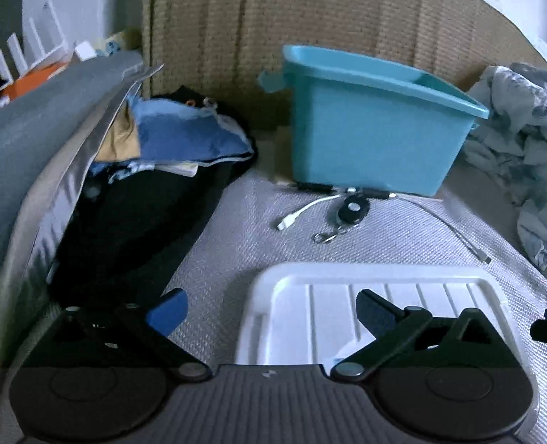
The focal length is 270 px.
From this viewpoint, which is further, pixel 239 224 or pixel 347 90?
pixel 239 224

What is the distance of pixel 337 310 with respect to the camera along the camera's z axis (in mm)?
190

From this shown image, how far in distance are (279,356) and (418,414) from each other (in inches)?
5.19

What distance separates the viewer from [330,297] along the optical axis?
0.198 m

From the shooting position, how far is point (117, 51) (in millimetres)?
395

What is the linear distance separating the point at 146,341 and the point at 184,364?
0.018 m

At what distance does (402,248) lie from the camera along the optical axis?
0.263 m

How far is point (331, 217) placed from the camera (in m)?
0.291

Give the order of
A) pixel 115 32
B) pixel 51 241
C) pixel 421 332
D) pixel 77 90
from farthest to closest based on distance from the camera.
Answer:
pixel 115 32
pixel 77 90
pixel 51 241
pixel 421 332

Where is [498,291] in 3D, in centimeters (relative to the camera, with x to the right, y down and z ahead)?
(22.8, 6.9, 19.4)

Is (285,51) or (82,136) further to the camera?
(285,51)

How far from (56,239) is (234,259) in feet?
0.556

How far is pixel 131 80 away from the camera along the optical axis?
0.941 ft

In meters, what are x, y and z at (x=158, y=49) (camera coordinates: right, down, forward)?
(-0.210, -0.317, 0.386)

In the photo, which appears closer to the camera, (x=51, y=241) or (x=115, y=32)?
(x=51, y=241)

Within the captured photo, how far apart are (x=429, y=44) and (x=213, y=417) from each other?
61.9cm

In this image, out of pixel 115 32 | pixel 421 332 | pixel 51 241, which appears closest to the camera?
pixel 421 332

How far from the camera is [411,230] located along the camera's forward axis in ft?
0.936

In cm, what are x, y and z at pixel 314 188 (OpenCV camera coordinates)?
(4.9, -4.0, 32.2)

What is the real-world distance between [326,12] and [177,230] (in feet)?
1.451

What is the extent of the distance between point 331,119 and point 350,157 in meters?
0.055

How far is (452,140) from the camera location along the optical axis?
0.264m

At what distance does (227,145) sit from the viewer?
319 millimetres
